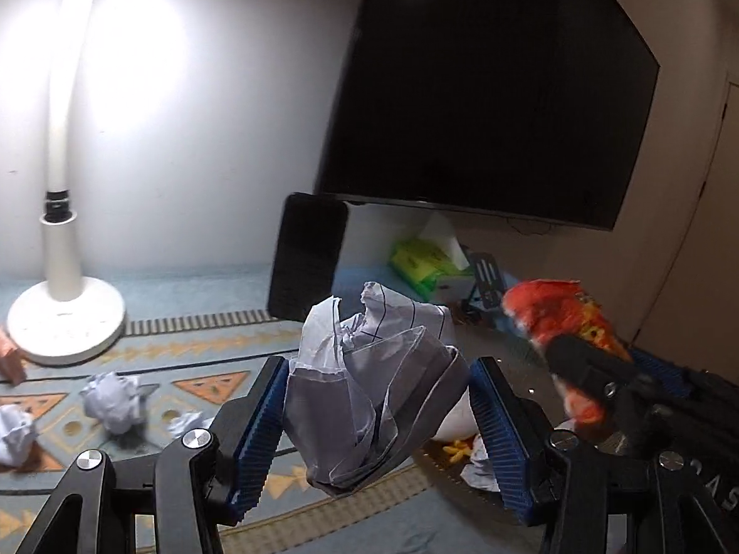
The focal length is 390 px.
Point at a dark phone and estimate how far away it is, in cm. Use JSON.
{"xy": [311, 232], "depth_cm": 44.0}
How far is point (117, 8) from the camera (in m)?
0.284
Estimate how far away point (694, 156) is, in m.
1.402
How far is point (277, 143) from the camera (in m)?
0.489
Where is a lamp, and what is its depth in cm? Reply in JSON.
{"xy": [70, 317], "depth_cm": 32.1}
